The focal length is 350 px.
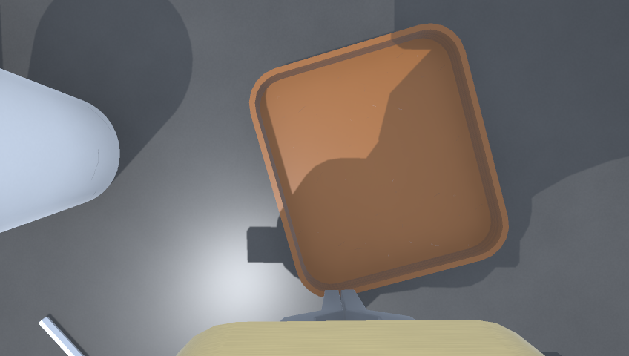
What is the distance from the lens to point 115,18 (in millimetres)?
149

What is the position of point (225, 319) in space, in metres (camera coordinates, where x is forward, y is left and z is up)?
(0.156, 0.040, -0.064)

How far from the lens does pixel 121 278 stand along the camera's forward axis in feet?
0.514

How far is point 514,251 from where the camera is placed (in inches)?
5.89

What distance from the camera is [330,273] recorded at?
15.0 cm

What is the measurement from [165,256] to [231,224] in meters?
0.034

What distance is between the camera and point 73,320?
15.9 cm

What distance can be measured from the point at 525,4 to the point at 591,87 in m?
0.044

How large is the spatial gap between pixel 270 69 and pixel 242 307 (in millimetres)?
106

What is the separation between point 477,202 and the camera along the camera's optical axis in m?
0.146

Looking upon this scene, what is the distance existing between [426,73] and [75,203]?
6.00 inches

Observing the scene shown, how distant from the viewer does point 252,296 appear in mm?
155

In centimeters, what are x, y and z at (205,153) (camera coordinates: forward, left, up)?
(15.2, 4.8, 1.1)

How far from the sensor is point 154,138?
15.2 centimetres
